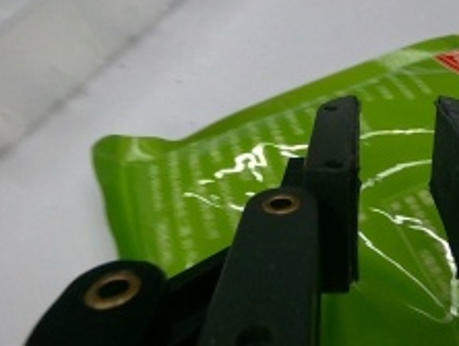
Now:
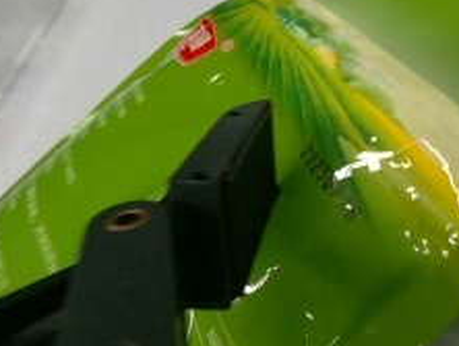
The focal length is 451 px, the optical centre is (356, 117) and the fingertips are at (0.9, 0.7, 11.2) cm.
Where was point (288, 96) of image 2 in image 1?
out of view
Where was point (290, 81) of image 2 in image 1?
out of view
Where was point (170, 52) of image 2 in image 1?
[446, 60]
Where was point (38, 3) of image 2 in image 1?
out of view
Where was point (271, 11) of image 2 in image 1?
out of view
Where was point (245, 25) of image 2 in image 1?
out of view
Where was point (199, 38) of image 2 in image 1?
out of view
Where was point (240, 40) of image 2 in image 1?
out of view
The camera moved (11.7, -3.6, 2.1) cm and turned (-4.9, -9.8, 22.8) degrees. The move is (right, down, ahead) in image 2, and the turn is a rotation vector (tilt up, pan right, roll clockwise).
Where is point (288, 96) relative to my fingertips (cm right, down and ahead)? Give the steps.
Same point in image 1: out of view, so can't triangulate
Estimated depth ≈ 12.4 cm
Right of the camera = (x - centre x) × depth / focal length = (288 - 356) × 12.4 / 451 = -1.9 cm
Down from the camera = (y - centre y) × depth / focal length = (96 - 117) × 12.4 / 451 = -0.6 cm
Offset = (right, down, depth) - fingertips = (-1.9, -0.6, 12.4) - (0.9, 0.7, 11.2) = (-2.8, -1.3, 1.2) cm
Between the fingers? no
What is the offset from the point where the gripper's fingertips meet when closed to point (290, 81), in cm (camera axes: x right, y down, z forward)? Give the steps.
Same point in image 1: out of view, so can't triangulate
Estimated depth ≈ 12.6 cm
Right of the camera = (x - centre x) × depth / focal length = (290 - 356) × 12.6 / 451 = -1.8 cm
Down from the camera = (y - centre y) × depth / focal length = (81 - 117) × 12.6 / 451 = -1.0 cm
Offset = (right, down, depth) - fingertips = (-1.8, -1.0, 12.6) - (0.9, 0.7, 11.2) = (-2.7, -1.7, 1.4) cm
Between the fingers? no
